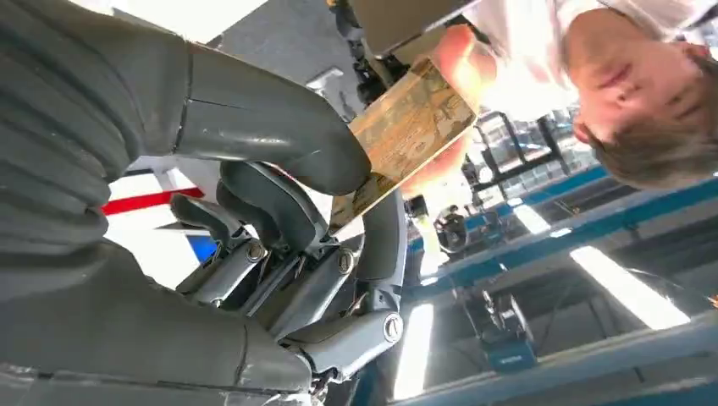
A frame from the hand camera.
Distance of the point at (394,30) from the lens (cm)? Roughly 25.0 centimetres
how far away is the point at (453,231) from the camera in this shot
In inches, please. Roughly 88.0 inches
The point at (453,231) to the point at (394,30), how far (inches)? Roughly 81.8 inches
